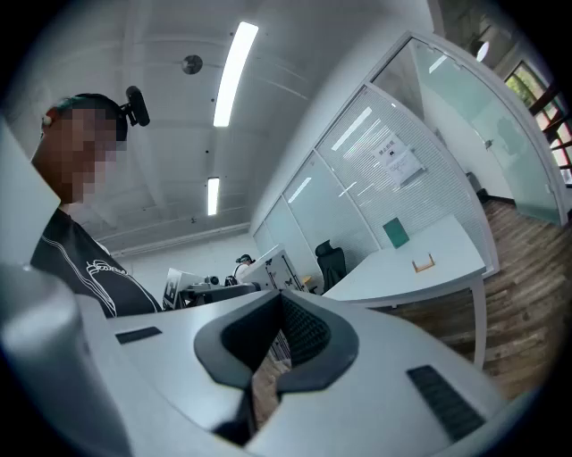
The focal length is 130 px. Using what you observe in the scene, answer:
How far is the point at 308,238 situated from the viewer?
2378 mm

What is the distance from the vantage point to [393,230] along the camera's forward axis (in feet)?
3.527

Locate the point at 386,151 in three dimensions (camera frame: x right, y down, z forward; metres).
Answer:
(1.051, -0.781, 1.103)

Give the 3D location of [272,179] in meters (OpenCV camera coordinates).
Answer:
(-0.286, -1.024, 2.868)

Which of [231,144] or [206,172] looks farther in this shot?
[206,172]

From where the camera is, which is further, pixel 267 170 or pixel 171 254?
pixel 171 254

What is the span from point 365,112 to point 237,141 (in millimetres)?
2459

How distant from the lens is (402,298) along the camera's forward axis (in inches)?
17.61

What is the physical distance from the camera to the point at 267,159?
112.16 inches

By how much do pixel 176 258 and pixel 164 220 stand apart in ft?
3.845

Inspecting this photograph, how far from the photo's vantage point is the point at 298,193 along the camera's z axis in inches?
91.95

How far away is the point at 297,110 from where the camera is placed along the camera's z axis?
6.115 feet

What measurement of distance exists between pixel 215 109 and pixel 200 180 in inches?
87.26

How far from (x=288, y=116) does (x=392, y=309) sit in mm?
3393

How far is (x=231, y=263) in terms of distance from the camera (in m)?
3.874

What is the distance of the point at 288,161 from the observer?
2335 millimetres

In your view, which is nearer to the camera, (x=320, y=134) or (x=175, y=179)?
(x=320, y=134)
